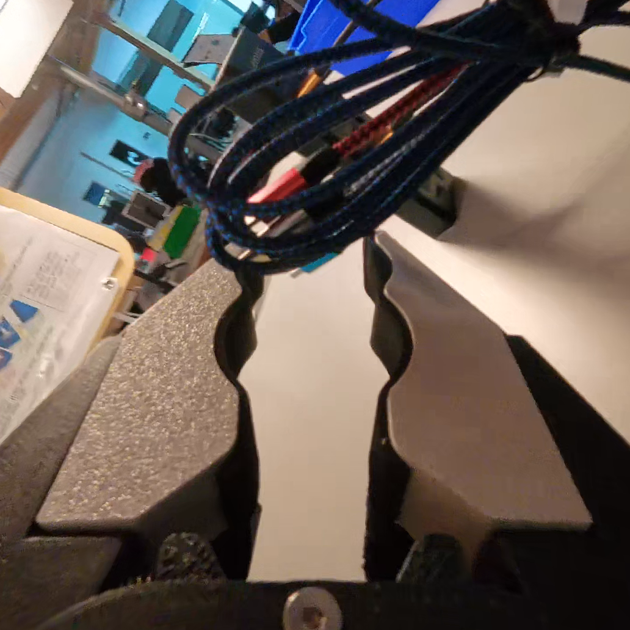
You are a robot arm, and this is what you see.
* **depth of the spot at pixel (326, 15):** 52.8 cm
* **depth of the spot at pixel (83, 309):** 59.8 cm
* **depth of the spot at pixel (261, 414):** 45.1 cm
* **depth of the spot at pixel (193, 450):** 7.4 cm
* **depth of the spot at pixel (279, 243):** 10.5 cm
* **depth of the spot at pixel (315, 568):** 28.9 cm
